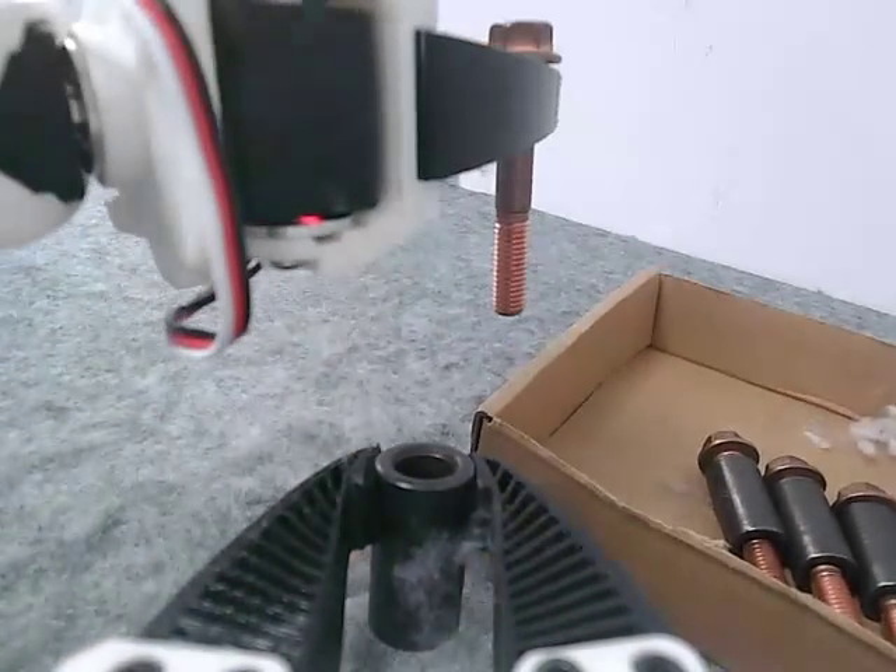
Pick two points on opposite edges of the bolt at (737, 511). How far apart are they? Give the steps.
Physical size ≈ 1.7 cm
Opposite edges: (717, 518), (770, 500)
Apparent size = √((770 − 717)² + (518 − 500)²) = 56 px
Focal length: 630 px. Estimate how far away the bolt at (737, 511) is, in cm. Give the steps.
Depth = focal length × physical size ÷ apparent size = 630 × 1.7 ÷ 56 = 19.1 cm
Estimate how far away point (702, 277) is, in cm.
38.4
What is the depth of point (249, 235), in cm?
8.9
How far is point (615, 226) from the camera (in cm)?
43.5
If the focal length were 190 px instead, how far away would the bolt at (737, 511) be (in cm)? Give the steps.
Depth = focal length × physical size ÷ apparent size = 190 × 1.7 ÷ 56 = 5.8 cm
